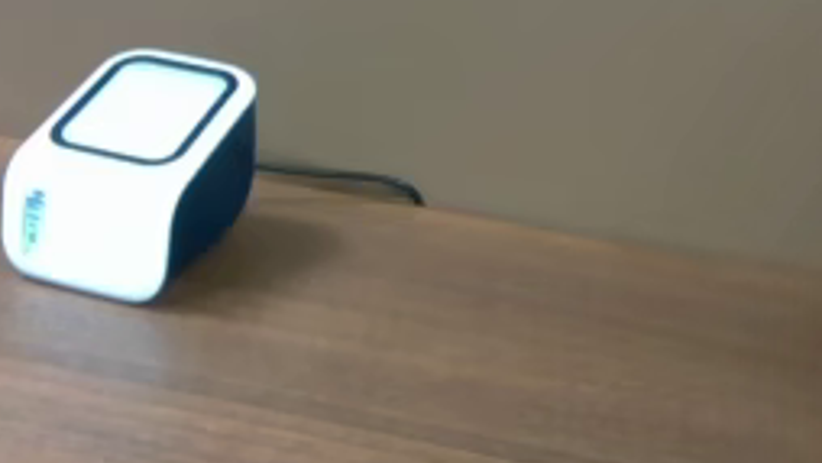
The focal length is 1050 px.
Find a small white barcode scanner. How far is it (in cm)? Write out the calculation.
Location: (124, 192)
Opposite edges: (34, 277), (240, 71)
Apparent span = sqrt((240 - 34)^2 + (277 - 71)^2) = 291 px
Actual span ≈ 14.4 cm
Depth = focal length * actual span / apparent span = 1050 * 14.4 / 291 = 52.0 cm
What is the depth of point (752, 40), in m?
0.573
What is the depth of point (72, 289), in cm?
50.5
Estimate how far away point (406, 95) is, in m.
0.618
